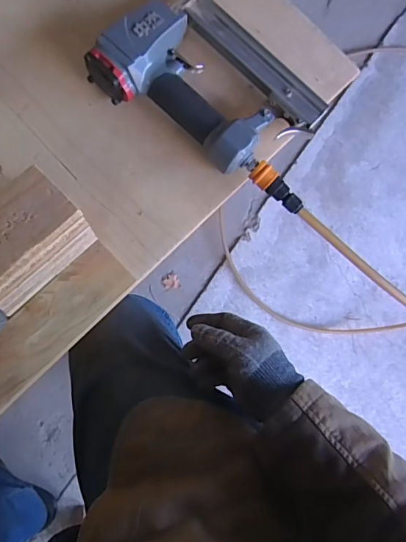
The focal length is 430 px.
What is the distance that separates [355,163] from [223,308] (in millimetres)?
522

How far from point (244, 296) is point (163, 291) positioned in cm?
20.4

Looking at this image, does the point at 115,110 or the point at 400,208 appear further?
the point at 400,208

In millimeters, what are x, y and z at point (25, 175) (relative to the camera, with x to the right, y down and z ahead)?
(-151, -81, 356)

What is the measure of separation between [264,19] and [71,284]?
0.386 meters

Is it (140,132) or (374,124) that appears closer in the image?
(140,132)

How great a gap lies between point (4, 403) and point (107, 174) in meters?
0.260

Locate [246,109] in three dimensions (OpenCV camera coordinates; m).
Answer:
(0.050, -0.189, 0.497)

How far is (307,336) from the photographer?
108.1cm

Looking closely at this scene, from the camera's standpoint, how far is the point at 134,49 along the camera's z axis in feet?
1.417

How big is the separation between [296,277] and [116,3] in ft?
2.506

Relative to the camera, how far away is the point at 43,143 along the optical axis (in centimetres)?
46.6

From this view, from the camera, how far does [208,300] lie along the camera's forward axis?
1.068m

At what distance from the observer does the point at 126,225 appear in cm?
46.4

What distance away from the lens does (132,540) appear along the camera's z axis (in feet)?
1.265

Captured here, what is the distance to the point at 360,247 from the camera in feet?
3.689

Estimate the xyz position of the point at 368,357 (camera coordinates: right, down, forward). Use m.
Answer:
(0.413, 0.217, 1.084)

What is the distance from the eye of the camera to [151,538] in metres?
0.386

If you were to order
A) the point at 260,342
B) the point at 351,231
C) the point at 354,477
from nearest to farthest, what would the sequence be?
1. the point at 354,477
2. the point at 260,342
3. the point at 351,231

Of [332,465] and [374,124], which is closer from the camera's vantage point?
[332,465]

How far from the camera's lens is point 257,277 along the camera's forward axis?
1.083 m

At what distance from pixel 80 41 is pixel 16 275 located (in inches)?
11.61

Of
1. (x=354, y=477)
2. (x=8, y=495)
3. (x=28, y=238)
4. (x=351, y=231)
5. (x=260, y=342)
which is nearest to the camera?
(x=28, y=238)
